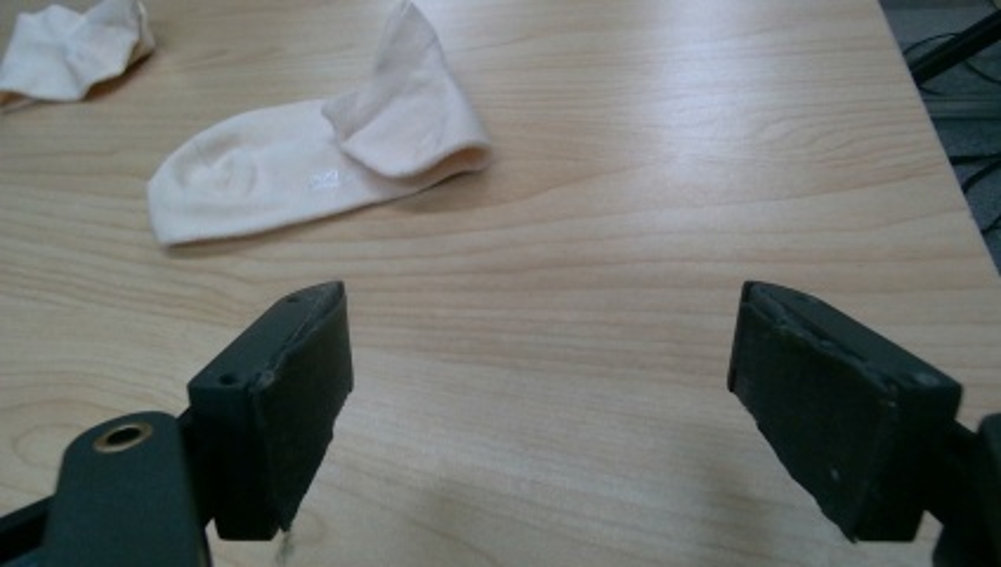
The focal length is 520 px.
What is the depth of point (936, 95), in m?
1.172
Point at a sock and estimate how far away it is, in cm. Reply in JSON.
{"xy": [296, 161], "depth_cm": 21.2}
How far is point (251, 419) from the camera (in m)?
0.063
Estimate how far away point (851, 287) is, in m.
0.133
